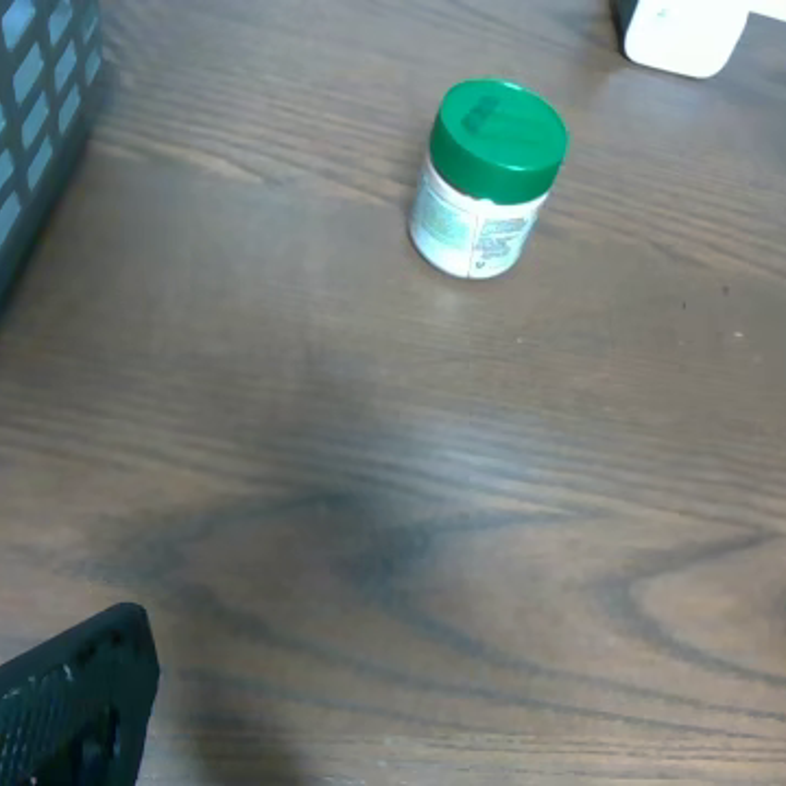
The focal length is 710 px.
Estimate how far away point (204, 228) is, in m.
0.37
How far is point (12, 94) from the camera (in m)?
0.26
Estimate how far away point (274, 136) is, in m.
0.41
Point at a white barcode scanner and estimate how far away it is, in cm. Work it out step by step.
Location: (680, 33)
Endpoints: (623, 39), (736, 39)
Span in the image = 736 - 623 = 113 px
Physical span: about 8.7 cm
Distance from the camera = focal length * physical span / span in the image = 710 * 8.7 / 113 = 54.7 cm
